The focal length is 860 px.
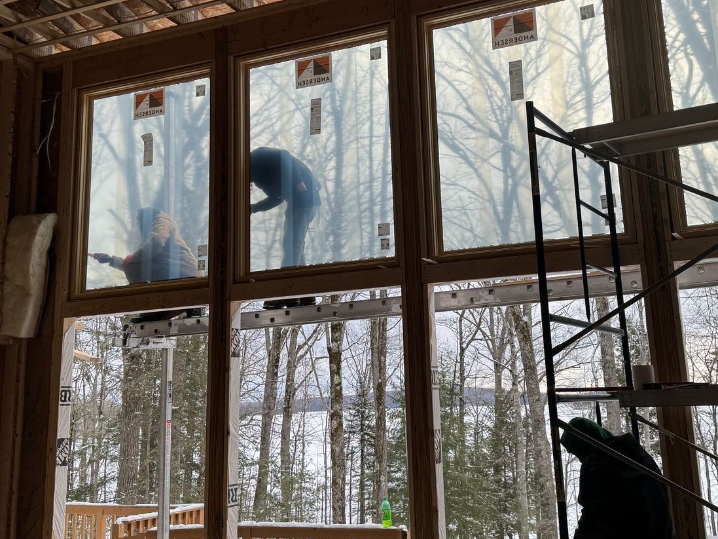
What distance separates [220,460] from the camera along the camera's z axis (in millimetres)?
5984

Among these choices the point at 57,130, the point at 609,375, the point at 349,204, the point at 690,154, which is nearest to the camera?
the point at 690,154

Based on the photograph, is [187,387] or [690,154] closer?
[690,154]

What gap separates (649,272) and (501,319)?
4461 mm

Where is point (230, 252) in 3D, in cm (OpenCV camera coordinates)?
(-94, -13, 628)

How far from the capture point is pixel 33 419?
6.78m

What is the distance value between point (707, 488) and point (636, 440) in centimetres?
458

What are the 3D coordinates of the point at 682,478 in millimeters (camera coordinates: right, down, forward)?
(1800, 1157, 4829)

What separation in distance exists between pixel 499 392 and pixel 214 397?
407cm

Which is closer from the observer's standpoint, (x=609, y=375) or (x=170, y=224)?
(x=170, y=224)

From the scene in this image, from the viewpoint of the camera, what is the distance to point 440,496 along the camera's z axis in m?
5.39

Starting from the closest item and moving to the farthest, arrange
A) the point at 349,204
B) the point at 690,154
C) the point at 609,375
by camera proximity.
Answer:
the point at 690,154, the point at 349,204, the point at 609,375

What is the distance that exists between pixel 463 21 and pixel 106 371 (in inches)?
348

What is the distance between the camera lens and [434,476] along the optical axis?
539cm

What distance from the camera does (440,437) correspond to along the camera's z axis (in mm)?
5422

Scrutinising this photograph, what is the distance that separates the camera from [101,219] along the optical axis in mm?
6930

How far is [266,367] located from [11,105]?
4.80 m

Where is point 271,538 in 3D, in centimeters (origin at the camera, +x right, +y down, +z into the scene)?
(-78, 241, 791)

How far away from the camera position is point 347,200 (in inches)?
237

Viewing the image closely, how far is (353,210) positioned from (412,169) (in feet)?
1.76

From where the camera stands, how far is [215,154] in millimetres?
6459

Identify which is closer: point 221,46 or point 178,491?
point 221,46

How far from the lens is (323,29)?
6248 millimetres
